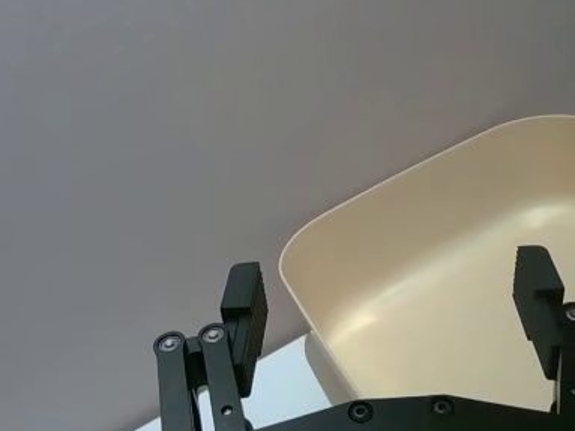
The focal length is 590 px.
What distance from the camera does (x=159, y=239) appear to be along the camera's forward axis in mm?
366

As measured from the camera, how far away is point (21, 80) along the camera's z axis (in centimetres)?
30.7

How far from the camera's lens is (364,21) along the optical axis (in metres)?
0.365

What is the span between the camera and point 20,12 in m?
0.296

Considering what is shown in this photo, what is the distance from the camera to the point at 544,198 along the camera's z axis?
432 mm

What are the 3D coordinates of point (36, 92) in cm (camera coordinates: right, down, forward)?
(-12.7, -6.3, 31.2)

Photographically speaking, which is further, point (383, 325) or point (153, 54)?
point (383, 325)

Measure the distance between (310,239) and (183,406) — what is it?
23.2 centimetres

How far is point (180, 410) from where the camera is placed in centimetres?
14.6

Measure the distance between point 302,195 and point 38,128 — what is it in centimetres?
16.0

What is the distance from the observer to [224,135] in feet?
1.173

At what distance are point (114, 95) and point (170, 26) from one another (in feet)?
0.157

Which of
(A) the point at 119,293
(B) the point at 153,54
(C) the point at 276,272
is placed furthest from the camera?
(C) the point at 276,272

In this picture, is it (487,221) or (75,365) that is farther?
(487,221)

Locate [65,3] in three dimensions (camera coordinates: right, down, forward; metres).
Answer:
(-0.111, -0.106, 0.302)

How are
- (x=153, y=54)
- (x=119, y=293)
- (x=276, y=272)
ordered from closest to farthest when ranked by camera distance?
1. (x=153, y=54)
2. (x=119, y=293)
3. (x=276, y=272)

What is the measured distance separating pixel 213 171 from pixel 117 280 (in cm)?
8.4

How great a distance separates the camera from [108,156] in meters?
0.337

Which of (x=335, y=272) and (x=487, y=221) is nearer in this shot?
(x=335, y=272)

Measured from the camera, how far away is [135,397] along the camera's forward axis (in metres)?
0.397

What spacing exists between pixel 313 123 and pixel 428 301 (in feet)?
0.455

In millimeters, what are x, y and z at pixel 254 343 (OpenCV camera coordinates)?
(-9, 35, 169)
